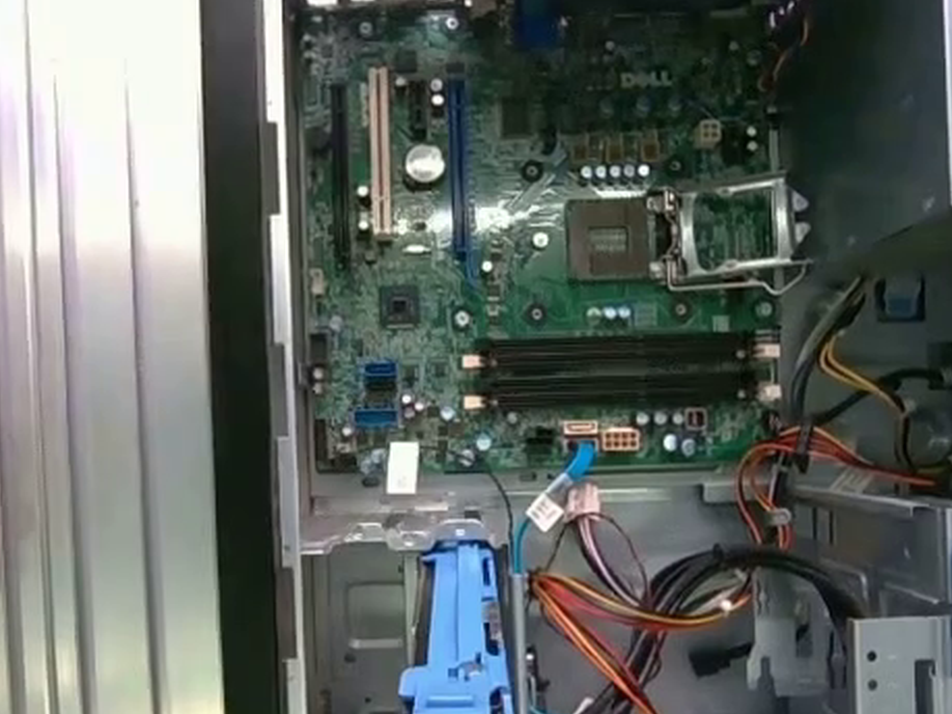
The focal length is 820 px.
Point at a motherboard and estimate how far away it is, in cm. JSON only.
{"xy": [505, 175], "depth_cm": 43.0}
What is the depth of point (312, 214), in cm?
43.2
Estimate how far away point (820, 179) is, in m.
0.39
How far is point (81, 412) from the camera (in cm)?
45.3
